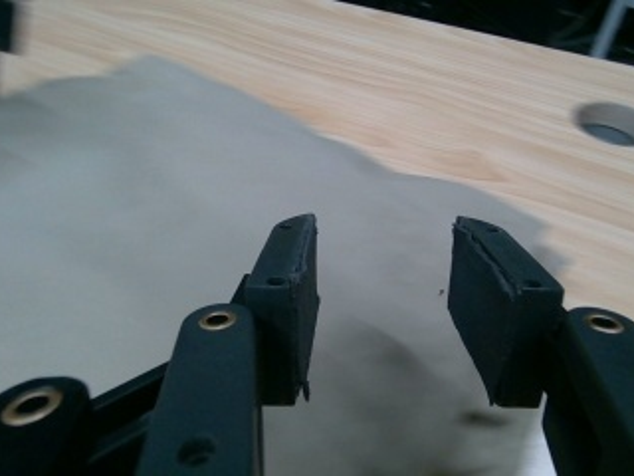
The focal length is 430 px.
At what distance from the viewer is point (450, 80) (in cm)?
30.4

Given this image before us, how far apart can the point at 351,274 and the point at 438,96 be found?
16.5 cm

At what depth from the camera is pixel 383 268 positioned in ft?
0.636

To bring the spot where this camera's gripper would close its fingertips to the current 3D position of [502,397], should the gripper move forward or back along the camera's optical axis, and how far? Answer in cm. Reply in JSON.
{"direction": "back", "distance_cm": 3.1}

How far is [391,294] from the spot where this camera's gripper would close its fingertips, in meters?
0.076

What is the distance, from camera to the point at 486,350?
3.33 inches

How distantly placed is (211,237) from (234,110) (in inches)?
4.52

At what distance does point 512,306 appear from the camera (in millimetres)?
73

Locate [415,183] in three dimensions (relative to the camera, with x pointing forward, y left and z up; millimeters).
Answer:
(233, -54, 30)

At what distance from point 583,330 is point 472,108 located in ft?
0.798

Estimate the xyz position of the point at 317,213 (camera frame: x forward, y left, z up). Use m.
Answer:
(0.222, -0.001, 0.013)

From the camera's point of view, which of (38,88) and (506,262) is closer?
(506,262)

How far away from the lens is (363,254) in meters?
0.200

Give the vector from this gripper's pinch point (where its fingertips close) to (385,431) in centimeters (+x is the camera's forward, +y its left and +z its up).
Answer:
(3.7, -0.6, -6.1)

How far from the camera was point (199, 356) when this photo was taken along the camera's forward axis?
6.5 centimetres

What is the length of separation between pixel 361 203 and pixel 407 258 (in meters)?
0.044

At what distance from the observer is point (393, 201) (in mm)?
224

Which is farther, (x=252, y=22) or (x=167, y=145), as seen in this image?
(x=252, y=22)

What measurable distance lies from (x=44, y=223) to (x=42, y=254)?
0.024m

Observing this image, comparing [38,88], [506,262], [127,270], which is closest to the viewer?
[506,262]

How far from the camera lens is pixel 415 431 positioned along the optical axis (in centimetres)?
14.7

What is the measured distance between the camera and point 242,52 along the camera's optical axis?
350 millimetres

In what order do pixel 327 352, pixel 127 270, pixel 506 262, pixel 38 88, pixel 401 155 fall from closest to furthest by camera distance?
pixel 506 262 → pixel 327 352 → pixel 127 270 → pixel 401 155 → pixel 38 88

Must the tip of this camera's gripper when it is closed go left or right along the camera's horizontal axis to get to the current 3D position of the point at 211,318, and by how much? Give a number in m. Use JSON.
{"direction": "left", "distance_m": 0.036}

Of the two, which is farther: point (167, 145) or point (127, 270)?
point (167, 145)

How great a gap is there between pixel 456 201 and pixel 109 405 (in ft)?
0.631

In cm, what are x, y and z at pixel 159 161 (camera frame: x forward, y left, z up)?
(26.1, 9.2, 4.5)
